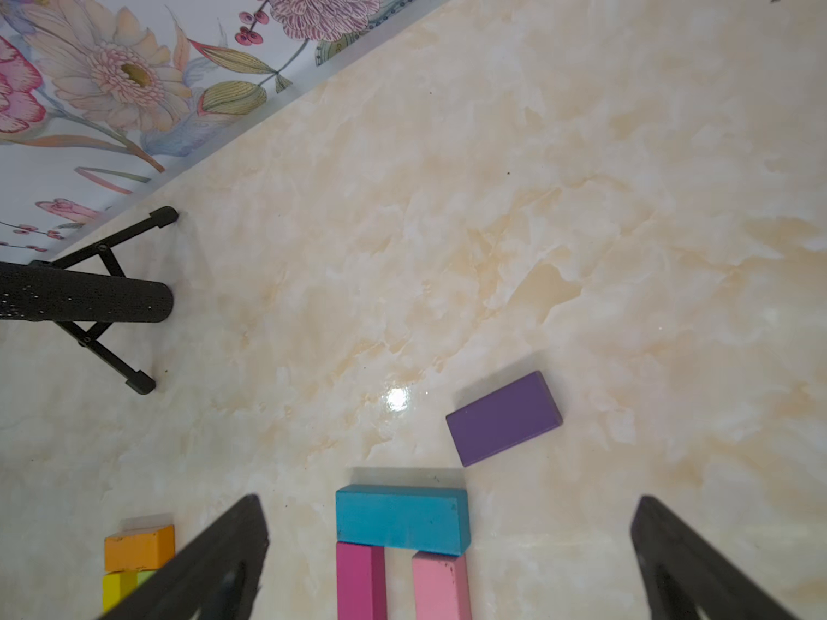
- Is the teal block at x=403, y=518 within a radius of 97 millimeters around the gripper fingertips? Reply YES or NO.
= NO.
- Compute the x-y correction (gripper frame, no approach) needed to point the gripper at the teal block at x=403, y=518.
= 33 millimeters left and 112 millimeters down.
